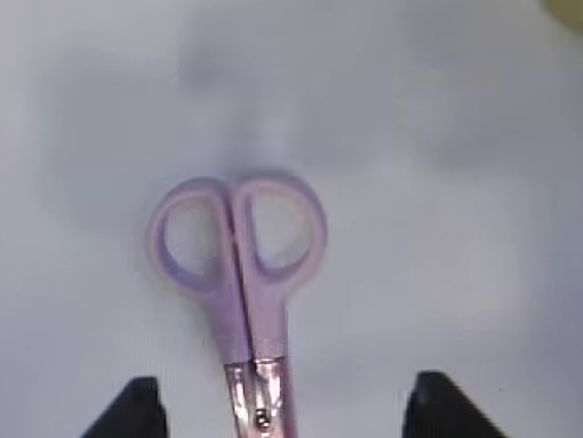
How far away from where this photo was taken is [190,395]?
256mm

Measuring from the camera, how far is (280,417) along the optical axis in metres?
0.253

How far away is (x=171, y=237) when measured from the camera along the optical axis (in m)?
0.253

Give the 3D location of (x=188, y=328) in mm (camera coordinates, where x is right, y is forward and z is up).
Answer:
(-32, 254, -34)

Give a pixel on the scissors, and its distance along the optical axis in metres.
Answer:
[247,324], 0.252 metres

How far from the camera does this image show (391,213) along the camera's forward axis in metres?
0.247

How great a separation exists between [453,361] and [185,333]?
82 millimetres

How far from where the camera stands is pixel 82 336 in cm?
25.7

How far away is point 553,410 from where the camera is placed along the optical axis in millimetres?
247

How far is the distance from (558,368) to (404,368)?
1.79 inches

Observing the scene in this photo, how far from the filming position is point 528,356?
0.247 metres

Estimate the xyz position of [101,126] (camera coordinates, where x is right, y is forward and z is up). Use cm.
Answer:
(-5.8, 25.2, 2.8)

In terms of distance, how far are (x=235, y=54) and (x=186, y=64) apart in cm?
1.5

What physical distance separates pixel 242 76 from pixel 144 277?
6.9 cm

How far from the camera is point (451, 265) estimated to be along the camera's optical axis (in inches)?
9.73
